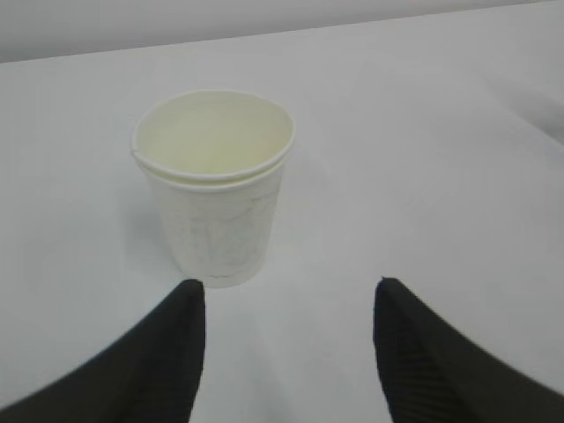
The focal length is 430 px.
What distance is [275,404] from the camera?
0.192m

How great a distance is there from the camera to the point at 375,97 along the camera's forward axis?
0.403 meters

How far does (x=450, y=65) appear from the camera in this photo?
46.4cm

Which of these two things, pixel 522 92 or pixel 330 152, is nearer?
pixel 330 152

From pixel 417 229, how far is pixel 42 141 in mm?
273

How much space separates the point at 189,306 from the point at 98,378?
0.105 feet

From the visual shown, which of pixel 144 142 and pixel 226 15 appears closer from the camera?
pixel 144 142

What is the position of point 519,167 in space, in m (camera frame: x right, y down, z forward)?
(0.182, -0.023, 0.336)

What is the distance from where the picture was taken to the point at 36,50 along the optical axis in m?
0.429

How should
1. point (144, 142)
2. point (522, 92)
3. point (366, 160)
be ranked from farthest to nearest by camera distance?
1. point (522, 92)
2. point (366, 160)
3. point (144, 142)

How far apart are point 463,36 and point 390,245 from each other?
0.371 m

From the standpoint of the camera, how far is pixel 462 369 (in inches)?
2.92

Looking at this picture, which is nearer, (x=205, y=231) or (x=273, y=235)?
(x=205, y=231)

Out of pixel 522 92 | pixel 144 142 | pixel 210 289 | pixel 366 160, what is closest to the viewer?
pixel 144 142

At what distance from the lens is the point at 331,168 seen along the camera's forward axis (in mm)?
320

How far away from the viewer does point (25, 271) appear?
235mm

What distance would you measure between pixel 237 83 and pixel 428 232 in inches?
8.92

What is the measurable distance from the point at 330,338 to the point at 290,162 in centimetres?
14.4

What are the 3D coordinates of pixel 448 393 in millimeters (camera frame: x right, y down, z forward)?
(28, 32, 72)

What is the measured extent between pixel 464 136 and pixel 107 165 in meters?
0.283

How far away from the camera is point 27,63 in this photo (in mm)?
404

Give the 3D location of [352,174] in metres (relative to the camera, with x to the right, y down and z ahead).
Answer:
(0.051, -0.017, 0.317)

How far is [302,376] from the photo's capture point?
202 millimetres
